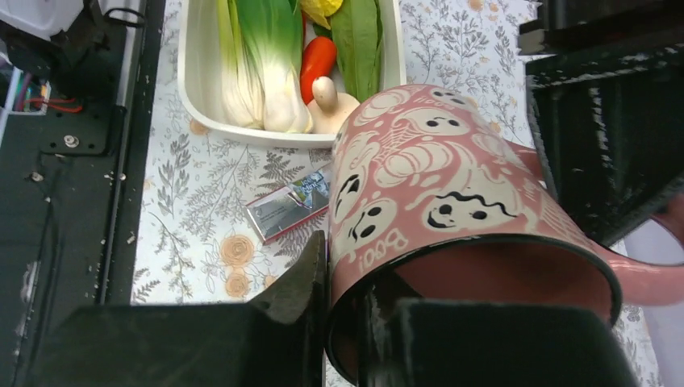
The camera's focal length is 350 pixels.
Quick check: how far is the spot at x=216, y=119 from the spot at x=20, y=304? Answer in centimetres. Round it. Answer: 28cm.
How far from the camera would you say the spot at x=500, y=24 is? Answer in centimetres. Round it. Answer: 63cm.
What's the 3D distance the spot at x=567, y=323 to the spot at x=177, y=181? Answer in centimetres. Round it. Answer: 47cm.
